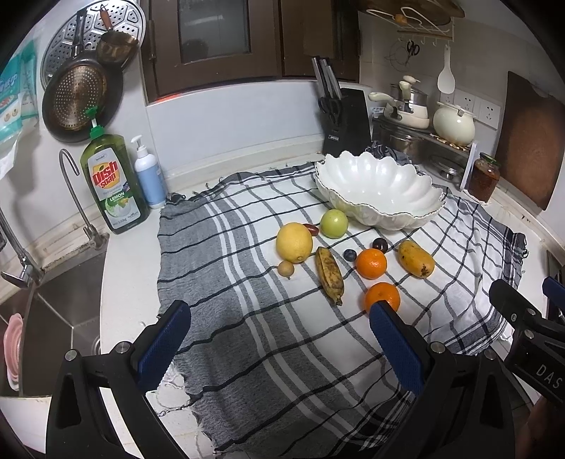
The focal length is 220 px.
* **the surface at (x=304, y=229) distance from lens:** 31.3 cm
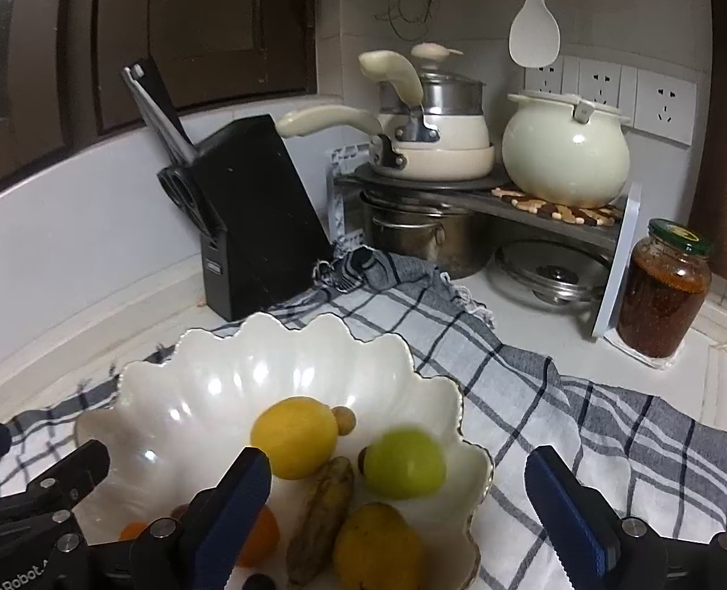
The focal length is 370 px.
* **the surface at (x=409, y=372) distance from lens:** 26.0 cm
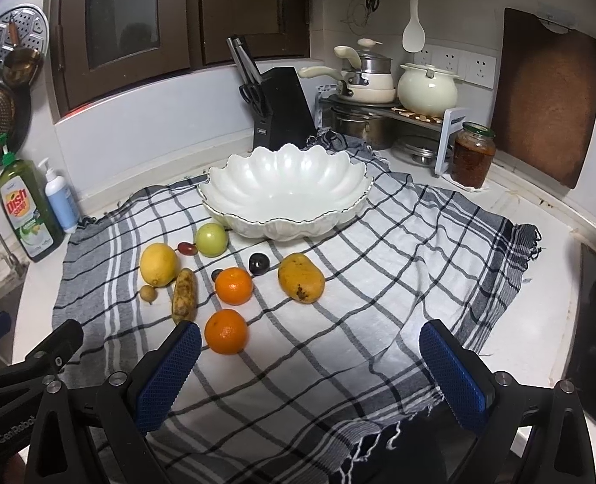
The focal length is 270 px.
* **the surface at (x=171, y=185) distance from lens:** 56.9 cm
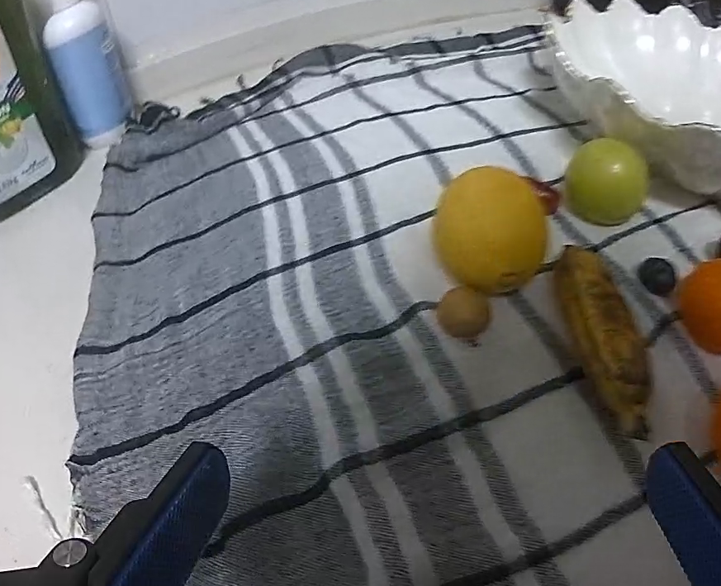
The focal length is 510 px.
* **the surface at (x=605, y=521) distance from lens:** 15.7 cm
